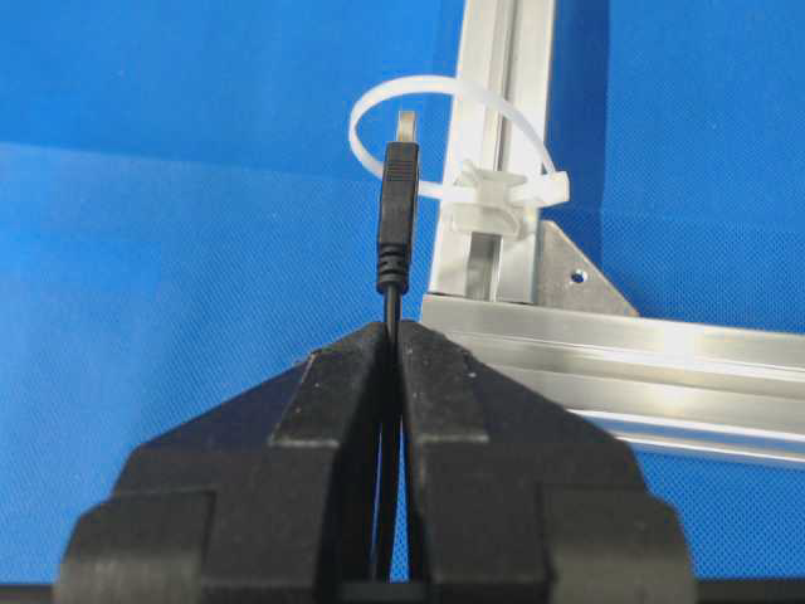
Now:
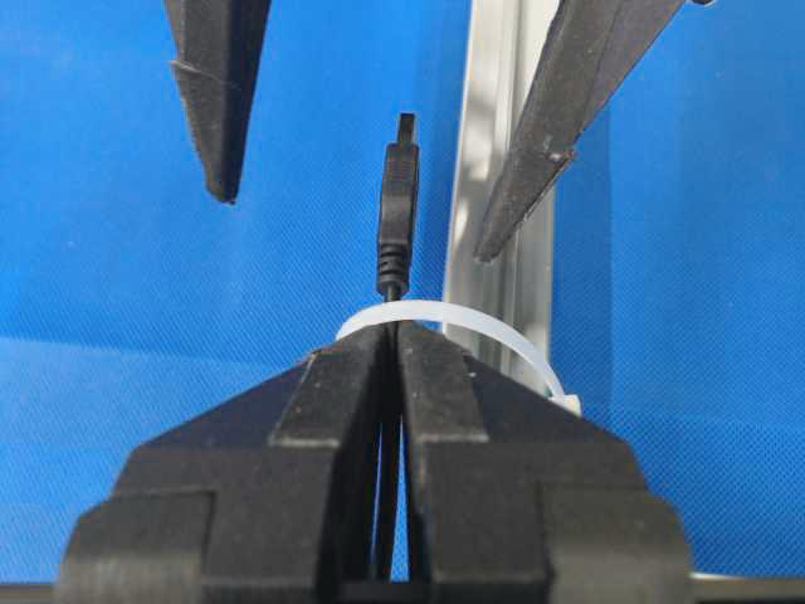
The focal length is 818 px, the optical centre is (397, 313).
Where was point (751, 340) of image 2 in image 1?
[731, 156]
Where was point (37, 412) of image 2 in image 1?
[94, 211]
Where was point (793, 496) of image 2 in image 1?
[760, 284]
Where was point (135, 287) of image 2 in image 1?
[178, 110]
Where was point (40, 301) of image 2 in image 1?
[95, 121]
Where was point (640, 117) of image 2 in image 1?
out of view
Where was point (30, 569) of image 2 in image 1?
[93, 334]
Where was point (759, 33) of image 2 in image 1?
out of view
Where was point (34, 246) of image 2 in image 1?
[88, 75]
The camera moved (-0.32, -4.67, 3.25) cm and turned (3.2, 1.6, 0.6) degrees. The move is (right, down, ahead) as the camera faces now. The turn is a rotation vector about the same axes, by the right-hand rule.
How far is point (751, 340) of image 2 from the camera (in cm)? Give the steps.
Match in image 1: (731, 156)
Lens distortion: small
Corrected for the turn = (731, 156) rotated by (-3.2, -1.6, -0.6) degrees = (700, 201)
Shift in y = 201 − 340 = -139 px
Pixels from centre = 201 − 313 = -112 px
Depth = (focal length × move down − pixels from centre × move ahead) / shift = (818 × (-4.67) − (-112) × 3.25) / (-139) = (-3820.06 − (-364)) / (-139) = -3456.06 / (-139) = 24.9 cm
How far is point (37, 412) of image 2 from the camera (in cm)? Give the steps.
Match in image 1: (94, 211)
Lens distortion: small
Corrected for the turn = (94, 211) rotated by (-3.2, -1.6, -0.6) degrees = (69, 260)
Shift in y = 260 − 412 = -152 px
Pixels from centre = 260 − 313 = -53 px
Depth = (focal length × move down − pixels from centre × move ahead) / shift = (818 × (-4.67) − (-53) × 3.25) / (-152) = (-3820.06 − (-172.25)) / (-152) = -3647.81 / (-152) = 24.0 cm
